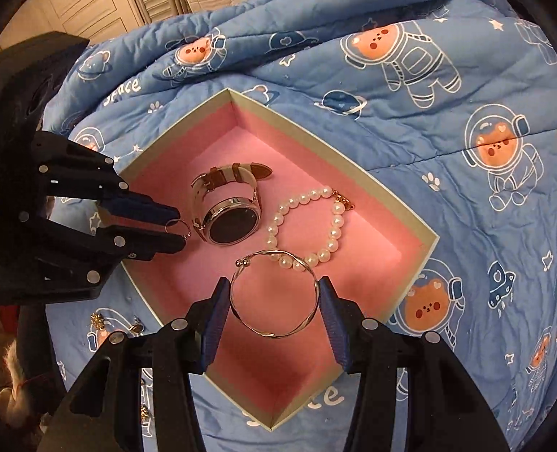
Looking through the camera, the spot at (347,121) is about 7.9 inches away.
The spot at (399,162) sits 7.3 inches from the camera.
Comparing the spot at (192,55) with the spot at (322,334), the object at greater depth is the spot at (192,55).
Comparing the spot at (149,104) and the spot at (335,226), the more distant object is the spot at (149,104).
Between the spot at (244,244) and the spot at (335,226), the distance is 2.8 inches.
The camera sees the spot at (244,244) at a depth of 6.6 inches.
